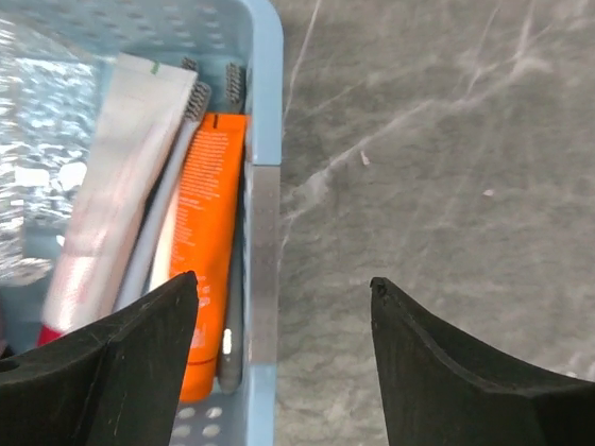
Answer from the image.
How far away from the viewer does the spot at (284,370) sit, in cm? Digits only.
27.5
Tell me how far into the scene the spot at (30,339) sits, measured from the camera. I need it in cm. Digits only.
25.5
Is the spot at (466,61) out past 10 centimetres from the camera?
yes
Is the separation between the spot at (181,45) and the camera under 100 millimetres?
no
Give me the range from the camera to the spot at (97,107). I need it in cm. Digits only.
24.0
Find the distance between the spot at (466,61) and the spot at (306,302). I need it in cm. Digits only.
16.5
